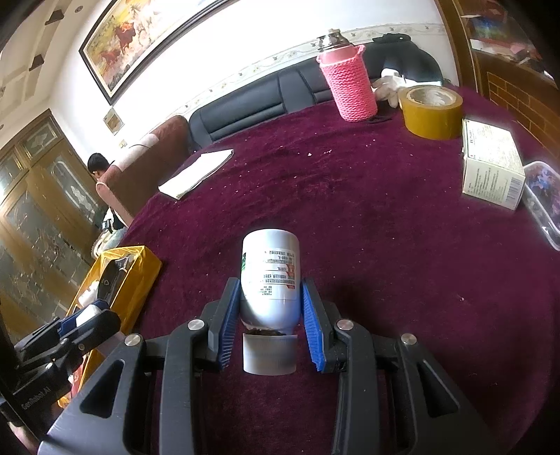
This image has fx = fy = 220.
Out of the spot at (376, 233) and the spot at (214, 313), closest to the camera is the spot at (214, 313).
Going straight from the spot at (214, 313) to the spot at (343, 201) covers 18.3 centimeters.
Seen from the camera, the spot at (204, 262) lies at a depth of 25.5 centimeters.
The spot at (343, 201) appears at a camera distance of 22.2 centimeters.
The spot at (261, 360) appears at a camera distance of 9.1 centimeters.
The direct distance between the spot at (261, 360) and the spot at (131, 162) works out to 152.6 centimeters.
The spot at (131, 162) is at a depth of 118.9 centimeters.
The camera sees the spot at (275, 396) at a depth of 11.7 centimeters.
